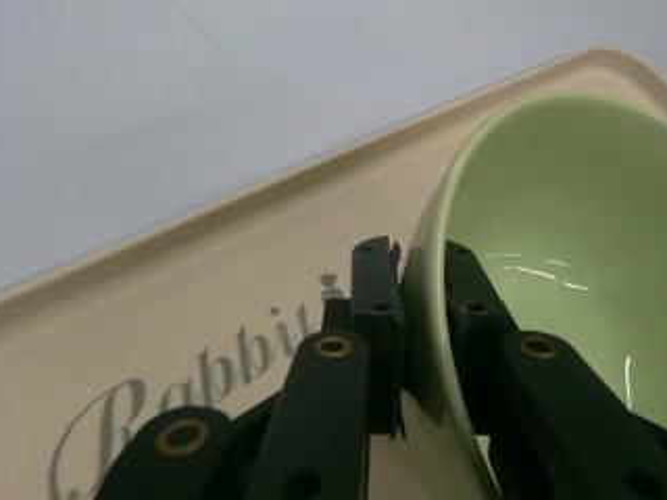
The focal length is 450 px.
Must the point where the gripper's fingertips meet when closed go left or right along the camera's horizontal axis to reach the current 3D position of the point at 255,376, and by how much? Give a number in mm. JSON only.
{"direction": "left", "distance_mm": 42}

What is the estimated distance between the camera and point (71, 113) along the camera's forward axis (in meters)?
0.182

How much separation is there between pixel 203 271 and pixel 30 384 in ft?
0.189

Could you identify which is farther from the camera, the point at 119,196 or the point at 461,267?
the point at 119,196

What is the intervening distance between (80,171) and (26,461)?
9.7 centimetres

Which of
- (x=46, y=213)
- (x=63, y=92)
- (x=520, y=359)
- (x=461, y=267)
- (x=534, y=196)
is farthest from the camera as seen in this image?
(x=63, y=92)

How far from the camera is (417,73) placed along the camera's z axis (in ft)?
0.770

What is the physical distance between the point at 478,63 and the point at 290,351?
19.5 centimetres

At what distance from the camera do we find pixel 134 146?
7.11 inches

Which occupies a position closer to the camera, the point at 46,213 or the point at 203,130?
the point at 46,213

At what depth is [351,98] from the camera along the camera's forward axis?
0.216 meters

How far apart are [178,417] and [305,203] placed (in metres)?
0.125

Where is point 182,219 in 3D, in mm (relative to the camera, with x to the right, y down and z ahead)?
(-51, -10, 157)

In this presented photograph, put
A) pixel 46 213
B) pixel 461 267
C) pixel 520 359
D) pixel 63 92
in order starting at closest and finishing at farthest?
pixel 520 359
pixel 461 267
pixel 46 213
pixel 63 92

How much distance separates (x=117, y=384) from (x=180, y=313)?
0.027m

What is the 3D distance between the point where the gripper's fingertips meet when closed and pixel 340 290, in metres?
0.056

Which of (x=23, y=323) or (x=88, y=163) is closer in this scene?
(x=23, y=323)

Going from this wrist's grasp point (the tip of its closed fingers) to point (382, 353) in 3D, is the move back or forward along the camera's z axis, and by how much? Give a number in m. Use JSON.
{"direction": "back", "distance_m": 0.037}

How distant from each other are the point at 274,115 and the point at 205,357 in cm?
11.0

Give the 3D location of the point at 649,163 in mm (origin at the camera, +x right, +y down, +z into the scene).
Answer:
(77, -21, 105)

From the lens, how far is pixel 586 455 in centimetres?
4.8

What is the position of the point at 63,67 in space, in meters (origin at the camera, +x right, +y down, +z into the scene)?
(-0.110, -0.075, 0.191)

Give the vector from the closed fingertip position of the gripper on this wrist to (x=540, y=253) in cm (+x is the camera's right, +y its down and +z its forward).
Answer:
(4.9, -0.7, 2.8)

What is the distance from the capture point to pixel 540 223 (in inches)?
5.28

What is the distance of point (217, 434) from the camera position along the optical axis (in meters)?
0.059

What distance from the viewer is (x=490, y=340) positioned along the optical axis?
7.2 cm

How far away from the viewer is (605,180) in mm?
115
